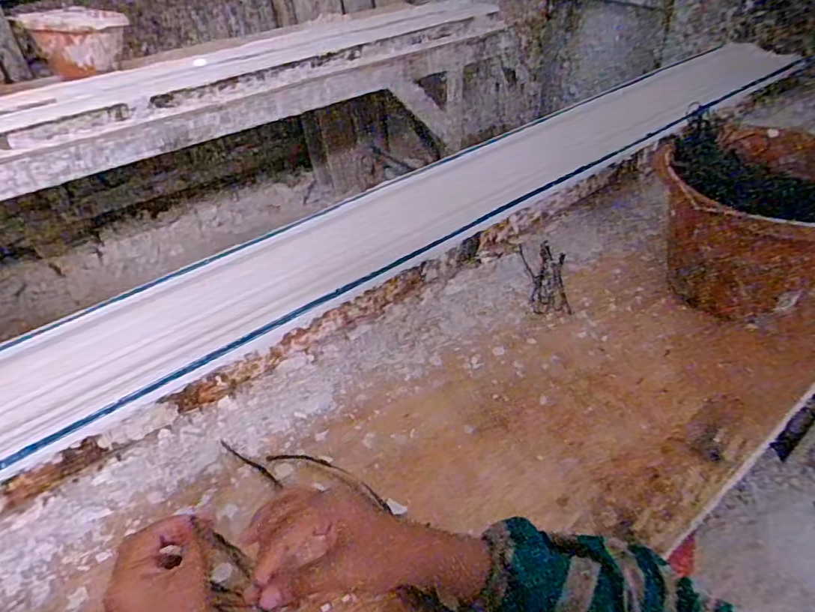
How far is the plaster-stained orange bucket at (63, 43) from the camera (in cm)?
150.5
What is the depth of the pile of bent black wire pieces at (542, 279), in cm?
71.9
